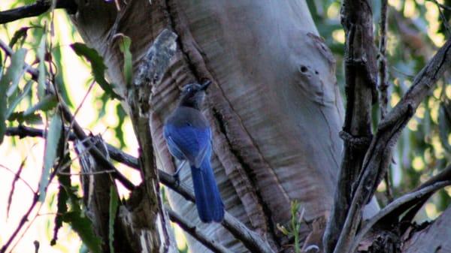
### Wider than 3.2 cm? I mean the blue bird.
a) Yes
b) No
a) Yes

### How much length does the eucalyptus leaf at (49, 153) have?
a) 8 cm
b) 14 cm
b) 14 cm

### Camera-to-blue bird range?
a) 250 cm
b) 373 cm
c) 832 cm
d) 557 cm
a) 250 cm

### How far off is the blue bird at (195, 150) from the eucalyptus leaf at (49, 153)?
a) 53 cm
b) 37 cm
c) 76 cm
c) 76 cm

